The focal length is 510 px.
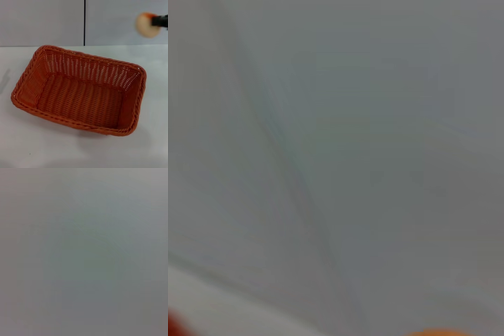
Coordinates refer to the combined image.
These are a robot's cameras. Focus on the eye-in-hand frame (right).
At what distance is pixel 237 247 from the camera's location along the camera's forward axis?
1.729ft

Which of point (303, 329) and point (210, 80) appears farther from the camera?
point (303, 329)

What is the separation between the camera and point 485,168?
31.4cm

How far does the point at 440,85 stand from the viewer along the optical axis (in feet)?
0.99

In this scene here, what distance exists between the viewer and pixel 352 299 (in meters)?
0.46

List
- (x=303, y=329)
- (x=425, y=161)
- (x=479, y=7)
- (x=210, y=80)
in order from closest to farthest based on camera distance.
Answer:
(x=479, y=7), (x=425, y=161), (x=210, y=80), (x=303, y=329)

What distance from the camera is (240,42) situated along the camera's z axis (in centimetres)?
37.8

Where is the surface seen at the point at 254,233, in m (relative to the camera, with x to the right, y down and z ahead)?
(-0.080, 0.064, 0.496)

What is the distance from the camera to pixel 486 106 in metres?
0.29

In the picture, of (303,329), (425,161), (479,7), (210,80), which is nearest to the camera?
(479,7)

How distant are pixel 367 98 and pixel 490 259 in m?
0.14

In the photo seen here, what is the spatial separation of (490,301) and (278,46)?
0.765ft

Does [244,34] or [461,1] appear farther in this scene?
[244,34]

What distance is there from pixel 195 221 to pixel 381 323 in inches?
9.12

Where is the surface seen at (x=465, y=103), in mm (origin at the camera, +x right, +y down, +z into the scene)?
(75, -38, 299)

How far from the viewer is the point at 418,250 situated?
37.7 cm

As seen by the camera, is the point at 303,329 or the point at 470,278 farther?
the point at 303,329

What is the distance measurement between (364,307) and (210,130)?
0.21 m

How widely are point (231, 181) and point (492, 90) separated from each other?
0.897 feet

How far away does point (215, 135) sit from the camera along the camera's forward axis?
45.6 centimetres

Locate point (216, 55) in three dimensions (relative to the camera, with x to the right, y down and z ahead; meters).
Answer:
(-0.095, -0.090, 0.400)

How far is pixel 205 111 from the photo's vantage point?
0.45 meters

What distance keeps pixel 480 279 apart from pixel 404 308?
86 mm
